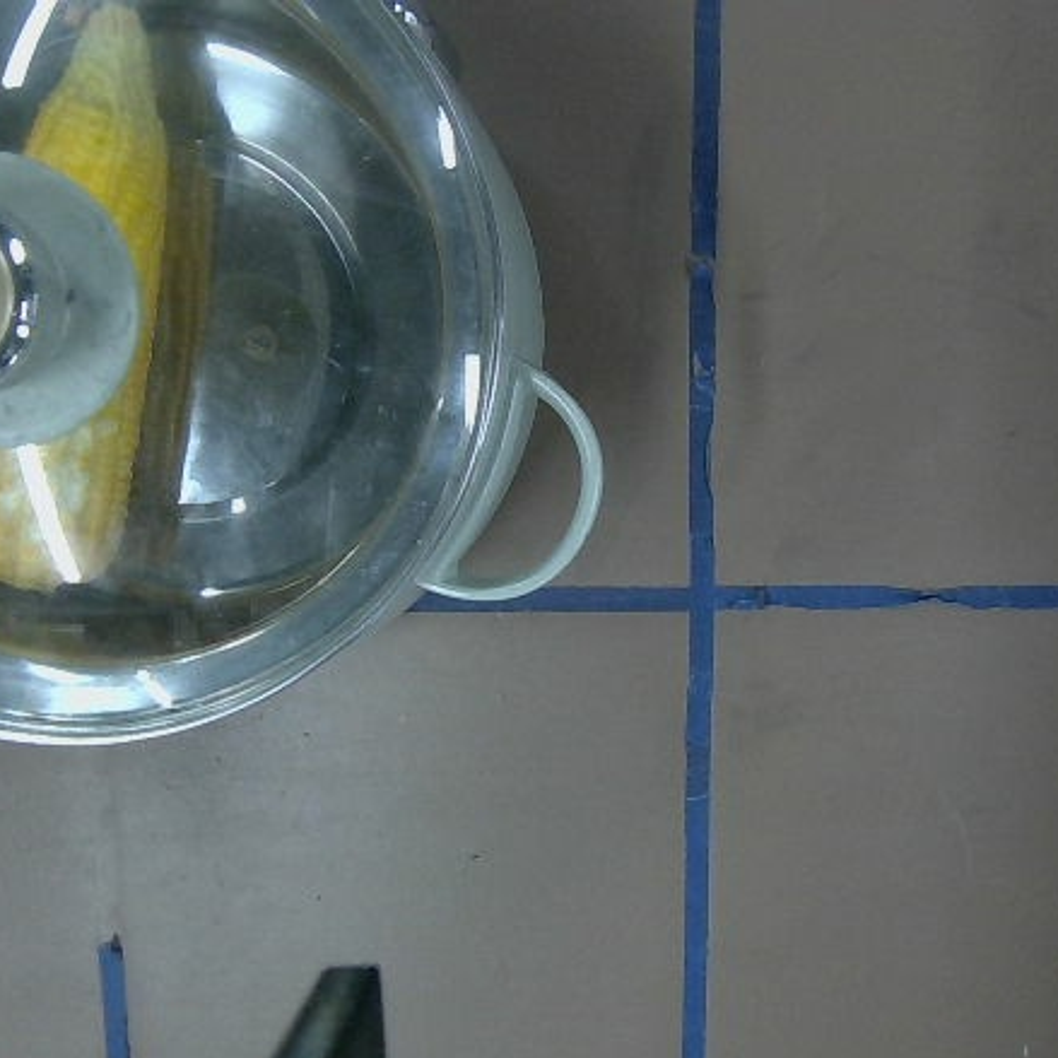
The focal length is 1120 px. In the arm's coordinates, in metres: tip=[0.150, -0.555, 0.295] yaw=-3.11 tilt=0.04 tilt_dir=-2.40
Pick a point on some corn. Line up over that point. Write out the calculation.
Corn: pixel (37, 512)
Spot straight below the gripper: (646, 660)
Gap right in the image ~ -0.180 m
Gap up in the image ~ 0.067 m
Image right, in the arm's axes = (cos(yaw), sin(yaw)) = (cos(-3.11), sin(-3.11)) = (-1.000, -0.032)
Image up, in the arm's axes = (-sin(yaw), cos(yaw)) = (0.032, -1.000)
Move = gap right * image right + gap up * image up = -0.180 * (-1.000, -0.032) + 0.067 * (0.032, -1.000) = (0.182, -0.061) m
New position = tip + move = (0.150, -0.555) + (0.182, -0.061) = (0.332, -0.616) m
Distance to move = sqrt(0.182**2 + (-0.061)**2) = 0.192 m
Lined up before the move (within 0.02 m)? 0.192 >= 0.02, so no
